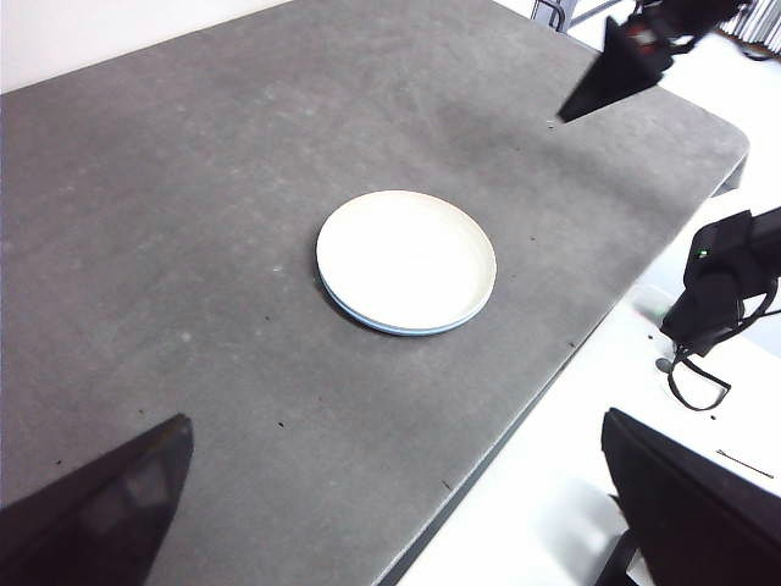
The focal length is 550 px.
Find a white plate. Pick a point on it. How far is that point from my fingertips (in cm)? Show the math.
Where the fingertips would meet: at (404, 426), depth ≈ 12.3 cm
White plate: at (405, 261), depth ≈ 64.1 cm
Ahead = object depth − fingertip depth = 64.1 − 12.3 = 51.8 cm
Right of the fingertips ≈ 0.6 cm
Down from the fingertips ≈ -6.7 cm
Distance = √(ahead² + right² + down²) = √(51.8² + 0.6² + (-6.7)²) = 52.2 cm
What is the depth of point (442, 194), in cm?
73.6
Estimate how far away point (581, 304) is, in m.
0.647
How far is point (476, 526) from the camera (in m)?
0.472
